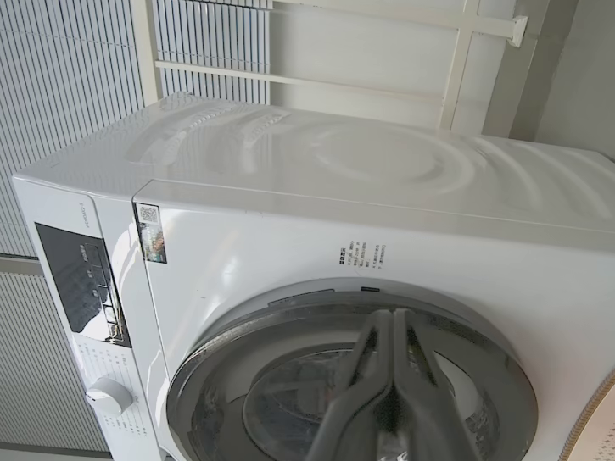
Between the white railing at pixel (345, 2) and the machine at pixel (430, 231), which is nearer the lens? machine
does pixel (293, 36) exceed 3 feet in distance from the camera yes
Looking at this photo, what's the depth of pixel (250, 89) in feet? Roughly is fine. 5
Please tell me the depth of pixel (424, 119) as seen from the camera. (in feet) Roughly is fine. 5
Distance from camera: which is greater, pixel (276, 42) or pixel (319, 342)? pixel (276, 42)
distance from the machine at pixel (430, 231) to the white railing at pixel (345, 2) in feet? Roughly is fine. 4
